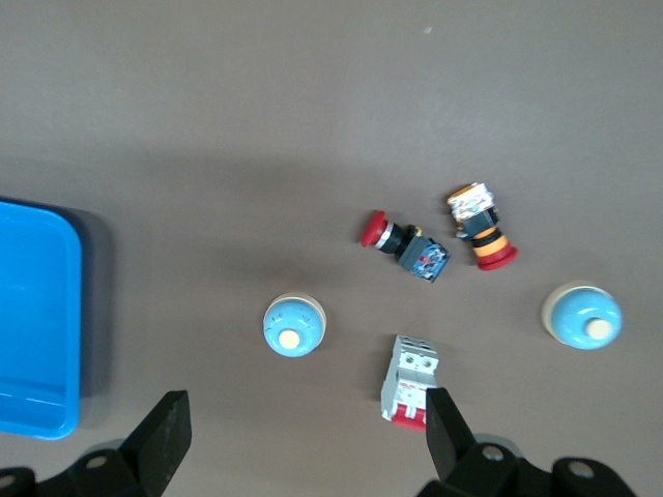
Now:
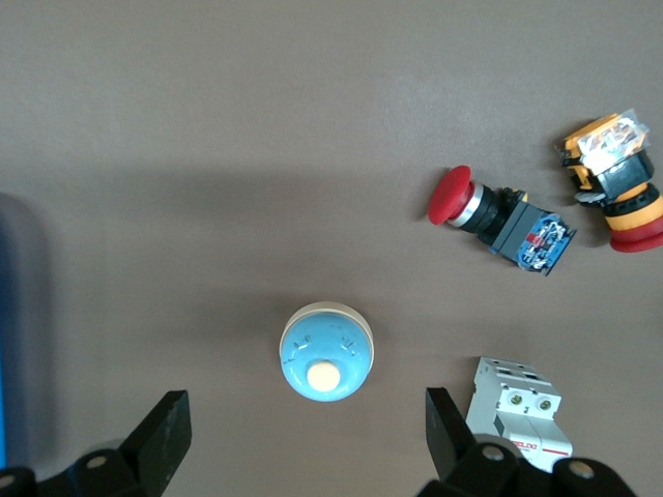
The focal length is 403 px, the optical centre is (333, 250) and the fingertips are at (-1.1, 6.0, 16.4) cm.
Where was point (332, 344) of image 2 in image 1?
[296, 319]
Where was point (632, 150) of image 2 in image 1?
[483, 208]
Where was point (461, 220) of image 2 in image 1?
[379, 245]
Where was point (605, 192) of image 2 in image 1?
[467, 232]
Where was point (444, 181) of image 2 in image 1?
[371, 219]
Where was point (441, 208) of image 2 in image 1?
[367, 236]
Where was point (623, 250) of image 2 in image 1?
[481, 268]
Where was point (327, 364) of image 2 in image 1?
[292, 332]
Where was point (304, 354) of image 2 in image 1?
[277, 325]
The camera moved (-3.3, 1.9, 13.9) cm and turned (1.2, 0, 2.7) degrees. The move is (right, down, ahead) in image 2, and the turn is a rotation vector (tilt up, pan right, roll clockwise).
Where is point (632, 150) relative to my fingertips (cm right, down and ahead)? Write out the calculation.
Same point in image 1: (483, 208)
Lens distortion: small
With the camera's turn undone = (483, 208) rotated by (-1.2, 0, -2.7) degrees = (481, 210)
Shift in x = 481 − 632 = -151 px
Pixels from centre = 481 − 333 = 148 px
Depth = (focal length × move right − pixels from centre × move ahead) ÷ shift = (403 × (-3.3) − 148 × 13.9) ÷ (-151) = (-1329.9 − 2057.2) ÷ (-151) = -3387.1 ÷ (-151) = 22.4 cm
Right of the camera ≈ 16.8 cm
Down from the camera ≈ -5.6 cm
From the fingertips = (right, down, depth) − fingertips = (16.8, -5.6, 22.4) − (-1.1, 6.0, 16.4) = (17.9, -11.6, 6.0) cm
Between the fingers? no
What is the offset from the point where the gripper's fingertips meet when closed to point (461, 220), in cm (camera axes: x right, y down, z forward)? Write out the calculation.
Same point in image 1: (379, 245)
Lens distortion: small
With the camera's turn undone = (379, 245) rotated by (-1.2, 0, -2.7) degrees = (379, 251)
Shift in x = 379 − 461 = -82 px
Pixels from centre = 379 − 333 = 46 px
Depth = (focal length × move right − pixels from centre × move ahead) ÷ shift = (403 × (-3.3) − 46 × 13.9) ÷ (-82) = (-1329.9 − 639.4) ÷ (-82) = -1969.3 ÷ (-82) = 24.0 cm
Right of the camera = (x − centre x) × depth ÷ focal length = (461 − 333) × 24.0 ÷ 403 = 7.6 cm
Down from the camera = (y − centre y) × depth ÷ focal length = (220 − 250) × 24.0 ÷ 403 = -1.8 cm
From the fingertips = (right, down, depth) − fingertips = (7.6, -1.8, 24.0) − (-1.1, 6.0, 16.4) = (8.7, -7.8, 7.6) cm
Between the fingers? no
